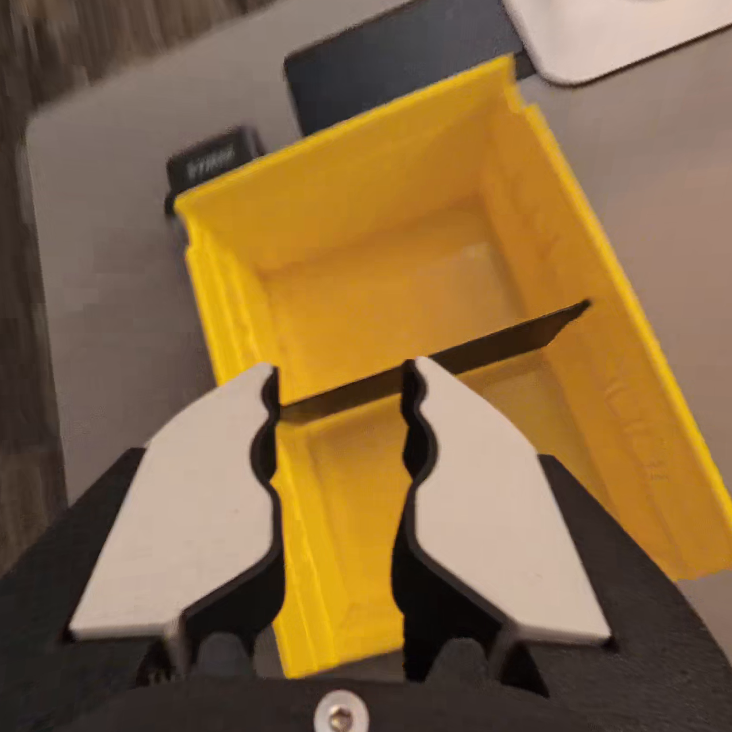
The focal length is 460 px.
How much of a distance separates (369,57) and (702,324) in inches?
13.40

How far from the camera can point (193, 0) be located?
1.51m

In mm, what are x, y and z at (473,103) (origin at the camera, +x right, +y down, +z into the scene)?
(64, -155, 293)

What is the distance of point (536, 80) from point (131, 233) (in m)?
0.36

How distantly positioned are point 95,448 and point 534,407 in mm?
346

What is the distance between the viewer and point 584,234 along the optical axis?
24.5 cm

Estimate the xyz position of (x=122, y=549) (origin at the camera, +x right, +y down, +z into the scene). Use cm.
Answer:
(-3.8, 2.9, 6.8)

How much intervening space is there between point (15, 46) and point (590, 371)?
86.56 inches

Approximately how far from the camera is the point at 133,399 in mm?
377

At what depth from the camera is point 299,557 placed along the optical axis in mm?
260

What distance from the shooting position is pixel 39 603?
6.0 centimetres

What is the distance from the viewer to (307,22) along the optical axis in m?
0.44

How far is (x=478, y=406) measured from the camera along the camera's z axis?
10.8 centimetres

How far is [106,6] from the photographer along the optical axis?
1589mm

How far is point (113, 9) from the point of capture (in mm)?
1576

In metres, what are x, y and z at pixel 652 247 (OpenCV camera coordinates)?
(0.199, -0.079, 0.336)
